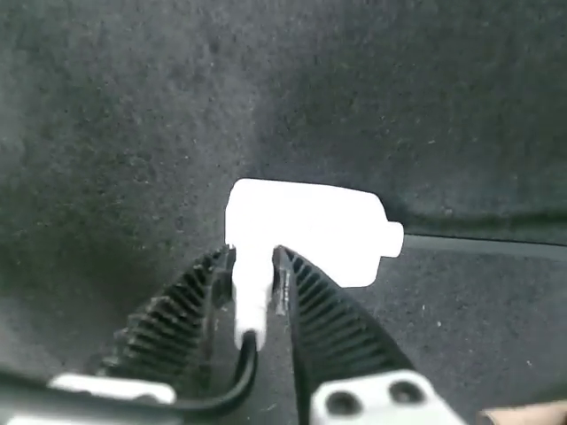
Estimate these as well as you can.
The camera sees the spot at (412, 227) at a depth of 136 millimetres.
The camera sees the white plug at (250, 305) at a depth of 120 millimetres.
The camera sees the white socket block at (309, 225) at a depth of 131 millimetres.
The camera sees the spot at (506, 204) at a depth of 131 millimetres.
